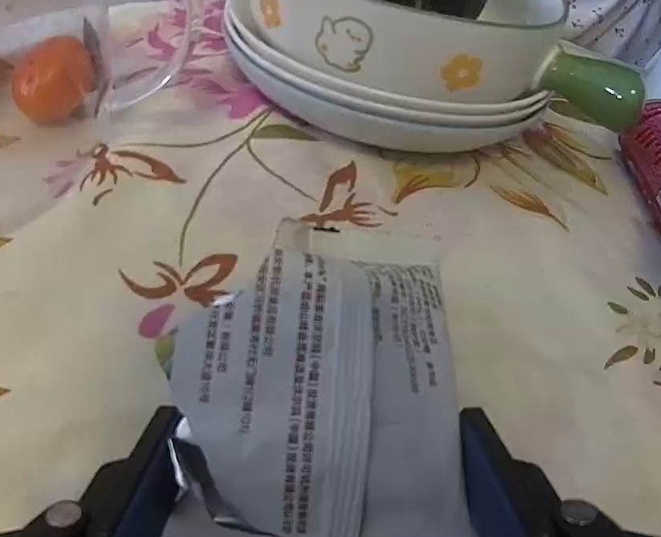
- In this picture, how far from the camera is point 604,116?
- approximately 178 mm
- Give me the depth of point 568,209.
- approximately 218 mm
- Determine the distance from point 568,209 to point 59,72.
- approximately 238 mm
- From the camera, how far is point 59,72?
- approximately 170 mm
